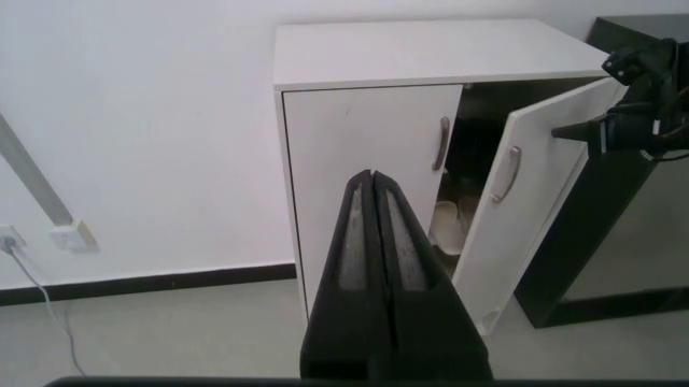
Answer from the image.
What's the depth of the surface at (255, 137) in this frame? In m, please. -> Roughly 0.757 m
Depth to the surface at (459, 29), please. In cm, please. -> Roughly 60.5 cm
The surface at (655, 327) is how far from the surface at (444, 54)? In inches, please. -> Roughly 42.1 in
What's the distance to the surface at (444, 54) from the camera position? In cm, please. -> Roughly 50.0 cm
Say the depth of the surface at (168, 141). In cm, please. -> Roughly 73.6 cm
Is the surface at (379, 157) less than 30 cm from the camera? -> No
